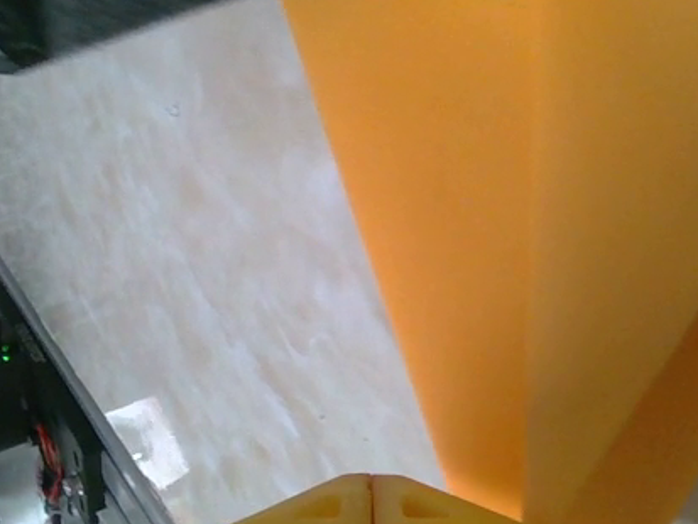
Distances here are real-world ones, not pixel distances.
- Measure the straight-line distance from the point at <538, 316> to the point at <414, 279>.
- Roughly 3 cm.
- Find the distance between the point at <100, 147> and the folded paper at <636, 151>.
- Straight line: 20 cm.
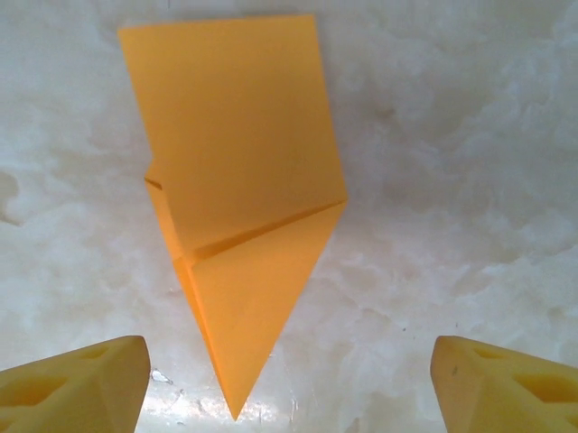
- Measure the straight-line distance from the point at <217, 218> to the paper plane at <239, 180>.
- Roughly 2 cm.
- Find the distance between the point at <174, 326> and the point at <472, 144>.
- Straight line: 20 cm.
